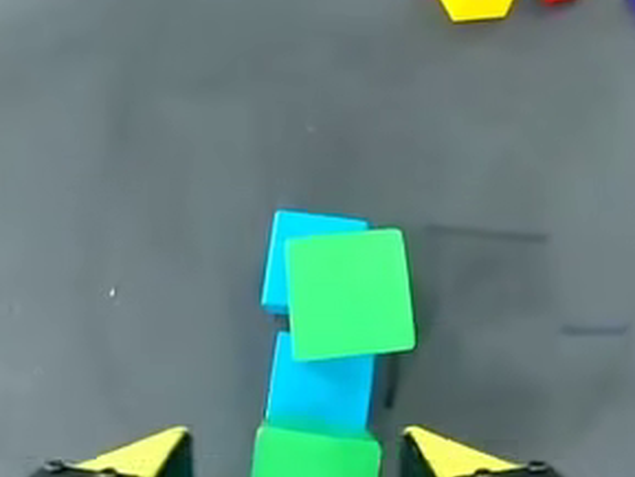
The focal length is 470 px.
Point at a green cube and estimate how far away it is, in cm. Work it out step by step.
Location: (350, 282)
Opposite edges: (287, 300), (410, 288)
Apparent size = √((410 - 287)² + (300 - 288)²) = 124 px
Physical size ≈ 3.0 cm
Distance from the camera = focal length × physical size / apparent size = 470 × 3.0 / 124 = 11.4 cm
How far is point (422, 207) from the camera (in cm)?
17.6
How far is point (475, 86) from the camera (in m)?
0.19
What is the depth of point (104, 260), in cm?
17.4
